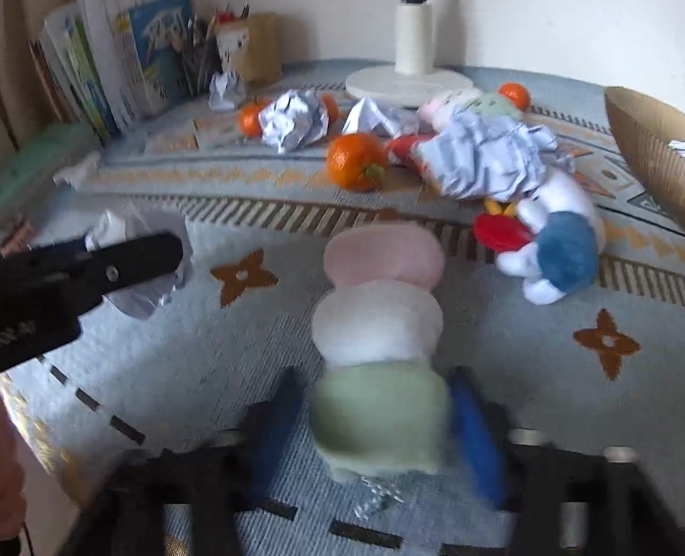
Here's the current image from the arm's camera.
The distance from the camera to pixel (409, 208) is 0.203 meters.
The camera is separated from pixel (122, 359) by 0.152 meters.
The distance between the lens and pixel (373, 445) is 0.094 meters.
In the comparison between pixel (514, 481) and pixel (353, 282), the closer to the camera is pixel (514, 481).
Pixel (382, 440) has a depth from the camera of 0.094 meters.
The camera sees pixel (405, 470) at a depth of 0.092 meters.
